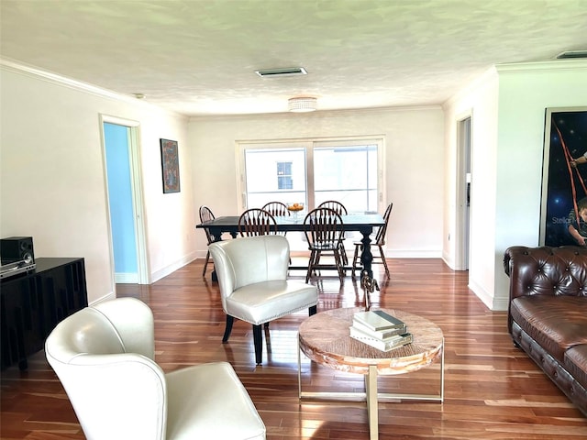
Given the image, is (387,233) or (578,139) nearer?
(578,139)

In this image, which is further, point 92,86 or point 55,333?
point 92,86

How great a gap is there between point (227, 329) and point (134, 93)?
2.84 meters

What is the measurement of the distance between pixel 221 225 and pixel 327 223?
1.27m

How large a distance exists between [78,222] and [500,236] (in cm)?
405

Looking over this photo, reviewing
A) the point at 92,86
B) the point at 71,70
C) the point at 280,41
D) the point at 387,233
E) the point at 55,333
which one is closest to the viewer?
the point at 55,333

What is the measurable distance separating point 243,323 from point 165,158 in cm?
301

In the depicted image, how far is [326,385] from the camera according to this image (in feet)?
8.86

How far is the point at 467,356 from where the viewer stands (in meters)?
3.05

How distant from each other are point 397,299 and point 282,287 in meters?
1.68

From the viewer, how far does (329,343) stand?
7.23 feet

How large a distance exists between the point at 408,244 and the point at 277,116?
113 inches

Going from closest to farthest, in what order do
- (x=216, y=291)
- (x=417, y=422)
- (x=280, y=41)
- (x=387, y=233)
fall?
1. (x=417, y=422)
2. (x=280, y=41)
3. (x=216, y=291)
4. (x=387, y=233)

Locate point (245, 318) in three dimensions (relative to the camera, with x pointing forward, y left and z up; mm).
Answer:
(3051, 353, -722)

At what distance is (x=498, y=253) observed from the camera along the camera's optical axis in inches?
155

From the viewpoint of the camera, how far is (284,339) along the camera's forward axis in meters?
3.46

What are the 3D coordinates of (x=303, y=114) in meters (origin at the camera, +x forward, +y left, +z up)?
(6.55, -0.15, 1.67)

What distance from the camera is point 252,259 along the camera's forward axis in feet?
11.2

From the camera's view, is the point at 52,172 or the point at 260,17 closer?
the point at 260,17

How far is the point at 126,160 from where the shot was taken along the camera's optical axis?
518cm

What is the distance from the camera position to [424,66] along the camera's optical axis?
3729mm

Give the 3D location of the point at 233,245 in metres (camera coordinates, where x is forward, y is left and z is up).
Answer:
(3.33, 0.48, -0.20)

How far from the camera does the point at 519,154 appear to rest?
3852 millimetres
